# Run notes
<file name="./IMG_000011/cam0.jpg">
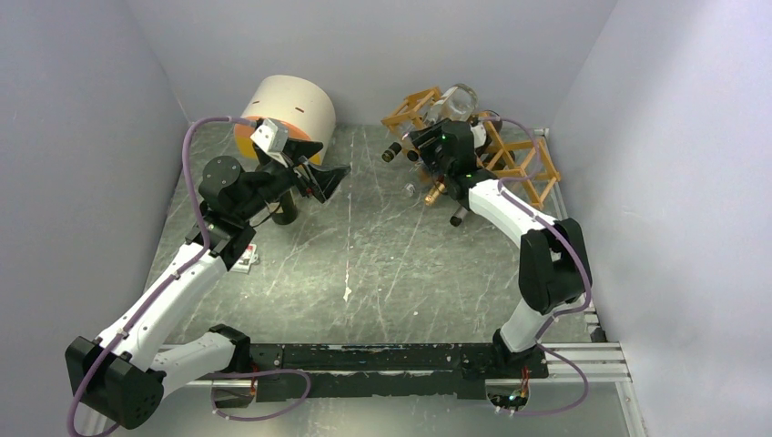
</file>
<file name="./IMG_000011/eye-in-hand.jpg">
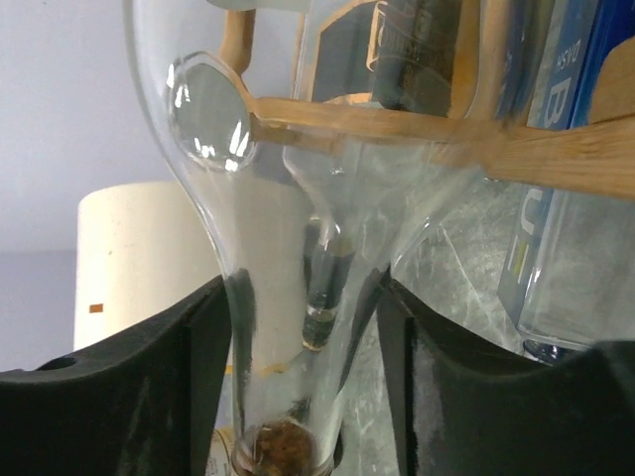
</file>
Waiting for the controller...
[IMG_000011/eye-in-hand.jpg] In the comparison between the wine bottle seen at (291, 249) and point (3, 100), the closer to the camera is the wine bottle seen at (291, 249).
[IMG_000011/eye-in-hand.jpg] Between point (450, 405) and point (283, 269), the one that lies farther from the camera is point (283, 269).
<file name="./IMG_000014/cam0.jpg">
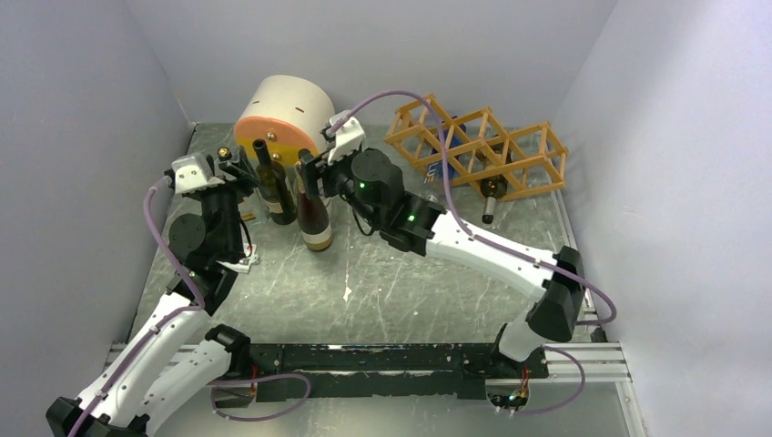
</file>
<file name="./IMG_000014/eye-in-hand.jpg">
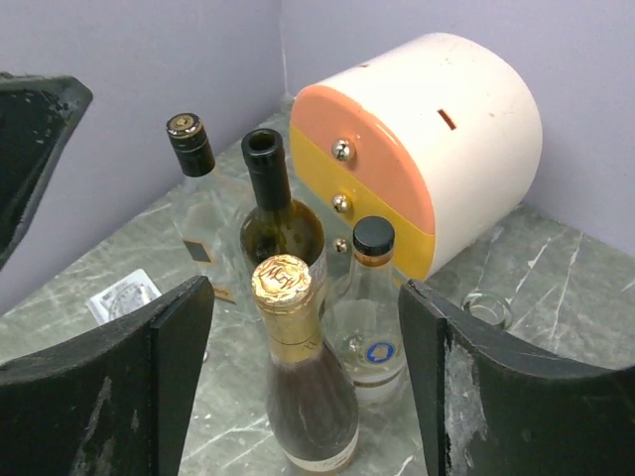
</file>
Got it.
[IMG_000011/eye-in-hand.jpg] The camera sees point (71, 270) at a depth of seventy-five centimetres.
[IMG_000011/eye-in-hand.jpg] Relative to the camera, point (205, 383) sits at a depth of twelve centimetres.
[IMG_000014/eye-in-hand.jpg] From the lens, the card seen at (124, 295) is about fifty-seven centimetres away.
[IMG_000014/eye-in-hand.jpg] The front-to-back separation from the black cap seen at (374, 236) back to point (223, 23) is thirty-five centimetres.
